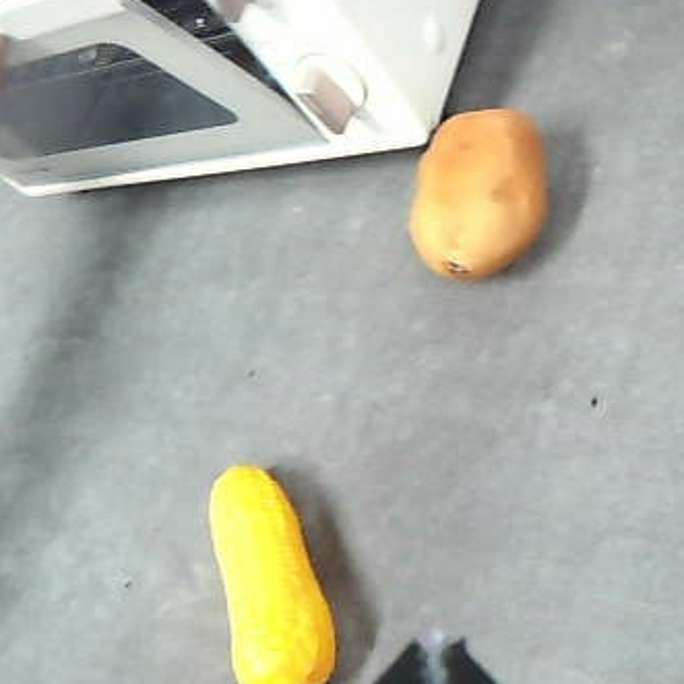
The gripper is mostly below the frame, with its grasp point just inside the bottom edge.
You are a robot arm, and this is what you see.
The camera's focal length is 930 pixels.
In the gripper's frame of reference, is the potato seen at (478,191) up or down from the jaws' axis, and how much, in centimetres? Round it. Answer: up by 4
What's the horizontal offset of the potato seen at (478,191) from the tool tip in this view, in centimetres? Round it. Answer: right by 2
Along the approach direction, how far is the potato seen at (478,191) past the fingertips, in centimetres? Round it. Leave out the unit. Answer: 33
